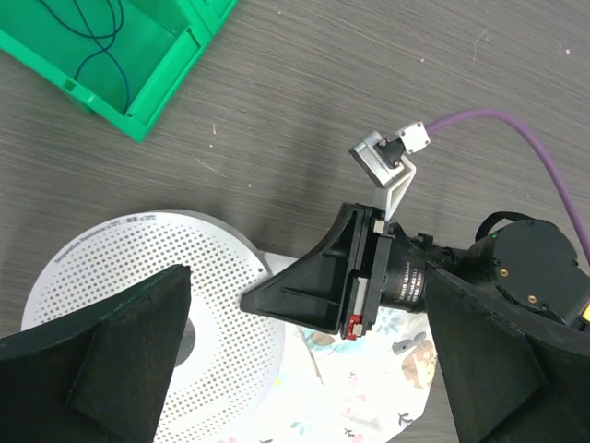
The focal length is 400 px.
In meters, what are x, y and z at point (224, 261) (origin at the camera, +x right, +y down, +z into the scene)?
(-0.059, 0.034, 0.342)

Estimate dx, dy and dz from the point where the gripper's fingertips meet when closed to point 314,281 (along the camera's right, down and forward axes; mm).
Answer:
(12, 29, 169)

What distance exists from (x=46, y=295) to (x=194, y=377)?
139 mm

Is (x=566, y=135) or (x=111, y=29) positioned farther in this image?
(x=566, y=135)

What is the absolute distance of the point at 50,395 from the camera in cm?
7.2

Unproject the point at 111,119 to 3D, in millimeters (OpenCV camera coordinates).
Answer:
(-147, -82, 325)

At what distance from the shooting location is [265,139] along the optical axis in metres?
0.43

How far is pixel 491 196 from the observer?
52.9 centimetres

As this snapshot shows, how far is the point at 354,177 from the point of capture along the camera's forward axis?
0.46 m

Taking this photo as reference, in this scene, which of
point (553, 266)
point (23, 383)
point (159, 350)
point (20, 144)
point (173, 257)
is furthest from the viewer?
point (20, 144)

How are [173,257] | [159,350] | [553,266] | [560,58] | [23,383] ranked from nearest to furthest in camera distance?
[23,383] → [159,350] → [553,266] → [173,257] → [560,58]

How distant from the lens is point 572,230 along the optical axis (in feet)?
1.91

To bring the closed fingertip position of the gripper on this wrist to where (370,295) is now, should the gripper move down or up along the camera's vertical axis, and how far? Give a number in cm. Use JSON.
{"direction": "down", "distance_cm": 3.6}

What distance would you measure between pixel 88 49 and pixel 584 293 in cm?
43.4

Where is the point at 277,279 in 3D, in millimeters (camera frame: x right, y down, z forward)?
(-13, 46, 320)

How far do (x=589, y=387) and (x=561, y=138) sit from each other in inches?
25.00

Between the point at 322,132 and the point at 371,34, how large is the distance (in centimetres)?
13.3

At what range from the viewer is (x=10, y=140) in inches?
13.92

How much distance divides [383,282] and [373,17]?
12.93 inches

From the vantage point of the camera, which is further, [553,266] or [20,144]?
[20,144]

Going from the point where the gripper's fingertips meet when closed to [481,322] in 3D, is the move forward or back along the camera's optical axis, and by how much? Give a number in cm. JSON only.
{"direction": "back", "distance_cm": 5.3}

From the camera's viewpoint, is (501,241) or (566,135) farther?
(566,135)

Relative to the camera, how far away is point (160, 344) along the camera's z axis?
122mm

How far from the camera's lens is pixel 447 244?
508 millimetres

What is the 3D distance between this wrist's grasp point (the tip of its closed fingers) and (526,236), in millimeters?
167

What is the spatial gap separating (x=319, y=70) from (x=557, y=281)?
1.051 feet

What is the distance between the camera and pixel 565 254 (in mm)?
236
